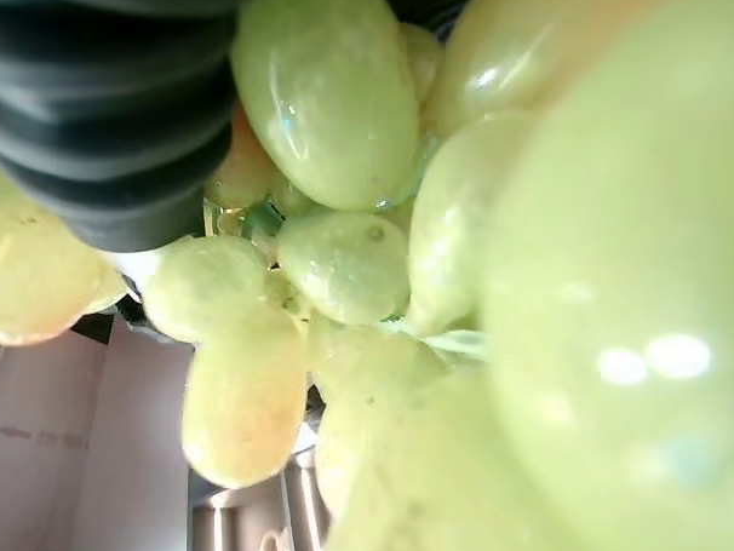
1. Along the optical axis, what's the offset from the point at (409,460) to the point at (199,384)? Report lengths in m.
0.034
2. Camera distance of the point at (359,470)? Report lengths in m.
0.054
3. Quick one: depth of the point at (389,251)? Report lengths in m.
0.068
4. Give me the depth of the point at (359,73). Report lengths in m.
0.057
5. In this image, is the point at (187,58) over 0.1 m away from the camera?
Nope
